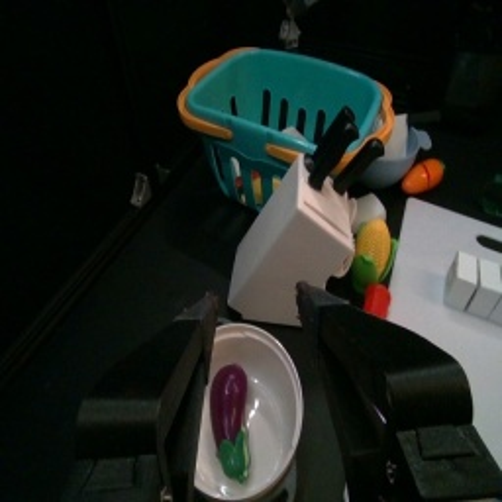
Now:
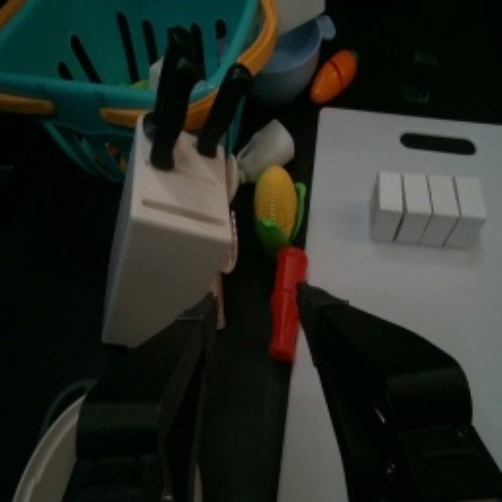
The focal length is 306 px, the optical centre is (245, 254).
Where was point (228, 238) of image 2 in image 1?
[351, 247]
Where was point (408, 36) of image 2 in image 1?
[491, 163]
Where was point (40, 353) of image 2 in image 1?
[175, 301]
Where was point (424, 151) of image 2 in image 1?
[498, 253]
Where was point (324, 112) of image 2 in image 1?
[411, 201]
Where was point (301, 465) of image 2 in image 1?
hidden
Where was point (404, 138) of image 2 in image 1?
[480, 238]
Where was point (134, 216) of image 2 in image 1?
[299, 208]
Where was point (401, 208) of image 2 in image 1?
[475, 282]
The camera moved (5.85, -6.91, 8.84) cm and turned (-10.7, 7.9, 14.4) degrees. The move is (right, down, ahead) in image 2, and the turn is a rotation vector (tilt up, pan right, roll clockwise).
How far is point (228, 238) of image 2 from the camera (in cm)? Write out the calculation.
Same point in image 1: (351, 247)
Lens distortion: small
Corrected for the turn = (351, 247) rotated by (10.7, -7.9, -14.4) degrees = (296, 170)
Disparity in x = 296 - 228 = 68 px
Pixels from centre = 296 - 245 = 51 px
Depth = (focal length * move right - pixels from centre * move ahead) / disparity = (306 * 5.85 - 51 * 8.84) / 68 = (1790.1 - 450.84) / 68 = 1339.26 / 68 = 19.7 cm
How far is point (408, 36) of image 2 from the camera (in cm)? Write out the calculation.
Same point in image 1: (491, 163)
Lens distortion: small, but non-square pixels can throw off triangulation
Depth ~ 45.0 cm
